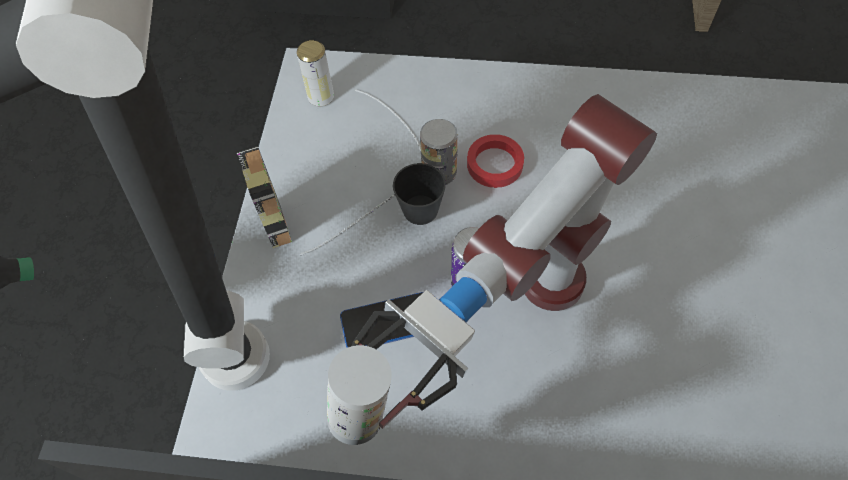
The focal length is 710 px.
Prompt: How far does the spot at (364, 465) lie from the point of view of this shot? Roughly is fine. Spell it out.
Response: one hundred seven centimetres

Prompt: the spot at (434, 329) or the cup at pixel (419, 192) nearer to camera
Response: the spot at (434, 329)

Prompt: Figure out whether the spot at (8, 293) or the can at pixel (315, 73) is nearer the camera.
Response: the can at pixel (315, 73)

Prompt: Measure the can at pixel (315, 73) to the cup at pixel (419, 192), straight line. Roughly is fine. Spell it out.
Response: thirty centimetres

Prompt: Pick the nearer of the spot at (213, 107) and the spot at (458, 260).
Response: the spot at (458, 260)

